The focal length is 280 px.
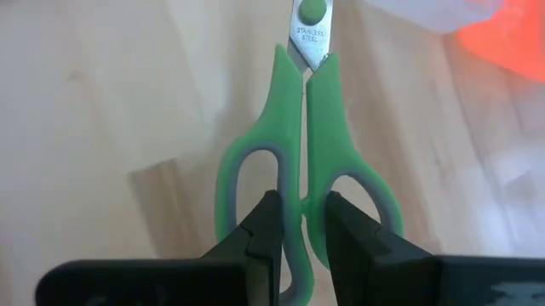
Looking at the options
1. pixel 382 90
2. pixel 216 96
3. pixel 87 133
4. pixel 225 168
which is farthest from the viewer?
pixel 382 90

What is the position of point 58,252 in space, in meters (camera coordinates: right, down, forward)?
(-0.093, 0.042, 0.118)

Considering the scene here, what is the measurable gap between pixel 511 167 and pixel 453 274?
27.4cm

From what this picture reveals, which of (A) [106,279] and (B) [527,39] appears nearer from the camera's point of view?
(A) [106,279]

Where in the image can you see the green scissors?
[303,161]

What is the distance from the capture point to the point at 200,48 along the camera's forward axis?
0.491 ft

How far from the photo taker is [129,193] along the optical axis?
13.0 centimetres

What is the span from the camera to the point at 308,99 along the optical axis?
108mm

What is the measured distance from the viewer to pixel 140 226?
0.131 metres

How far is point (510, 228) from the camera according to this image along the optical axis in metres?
0.230

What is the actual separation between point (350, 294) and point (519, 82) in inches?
11.73

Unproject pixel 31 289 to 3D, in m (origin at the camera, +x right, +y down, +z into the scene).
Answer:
(-0.100, 0.056, 0.114)

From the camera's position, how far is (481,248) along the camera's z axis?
215mm

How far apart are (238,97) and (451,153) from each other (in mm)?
171

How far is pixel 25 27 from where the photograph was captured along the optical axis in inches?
4.80

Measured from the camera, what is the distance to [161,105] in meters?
0.140

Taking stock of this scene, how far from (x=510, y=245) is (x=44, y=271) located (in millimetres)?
316

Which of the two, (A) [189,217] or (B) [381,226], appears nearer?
(B) [381,226]
